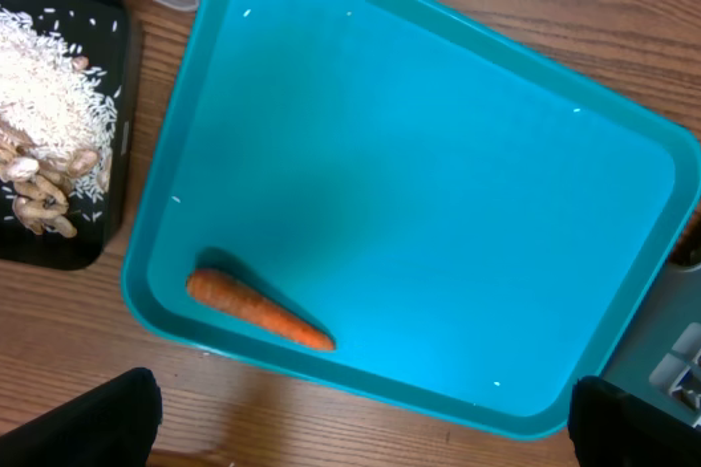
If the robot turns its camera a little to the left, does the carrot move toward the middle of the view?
Yes.
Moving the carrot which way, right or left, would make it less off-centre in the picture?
Right.
